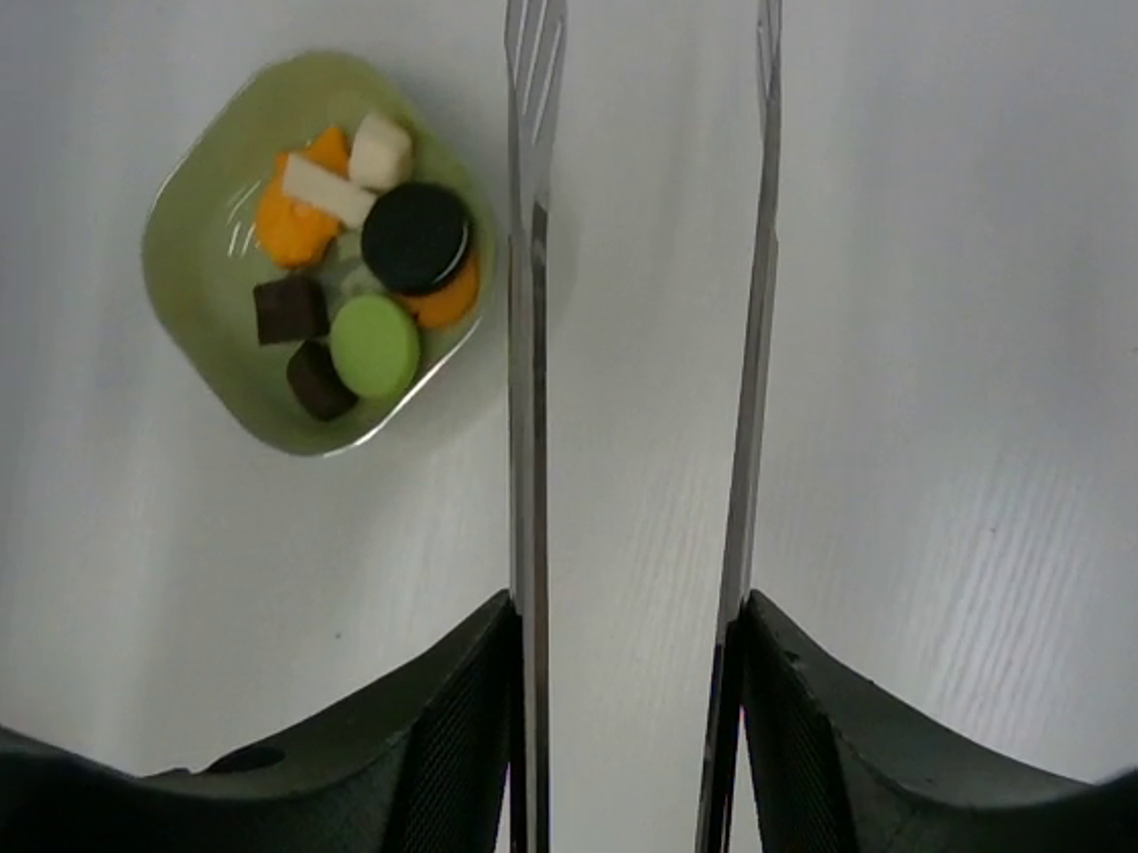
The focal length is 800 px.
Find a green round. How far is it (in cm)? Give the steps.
Location: (372, 332)
Edges: (374, 295), (374, 397)
Apparent span = 397 - 295 = 102 px
Real span ≈ 4.3 cm
Depth = focal length × real span / apparent span = 800 × 4.3 / 102 = 33.7 cm
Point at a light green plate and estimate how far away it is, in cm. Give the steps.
Location: (206, 263)
Edges: (199, 370), (434, 136)
Apparent span = √((434 - 199)² + (370 - 136)²) = 332 px
Real span ≈ 14.0 cm
Depth = focal length × real span / apparent span = 800 × 14.0 / 332 = 33.7 cm
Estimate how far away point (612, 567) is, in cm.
33.9
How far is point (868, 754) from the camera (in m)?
0.078
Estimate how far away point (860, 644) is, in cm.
32.1
